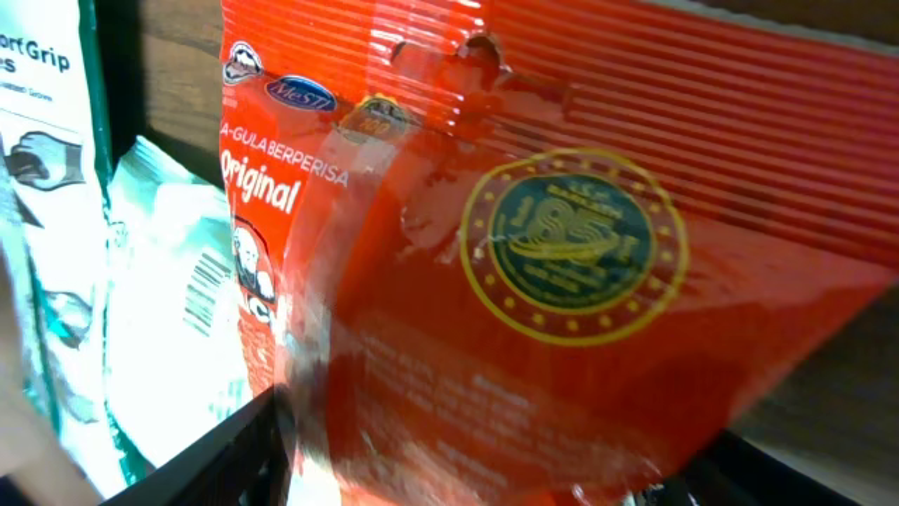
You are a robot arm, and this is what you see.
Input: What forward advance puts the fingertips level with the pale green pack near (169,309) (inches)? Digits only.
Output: 1.7
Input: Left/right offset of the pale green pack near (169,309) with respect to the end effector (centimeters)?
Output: 8.2 left
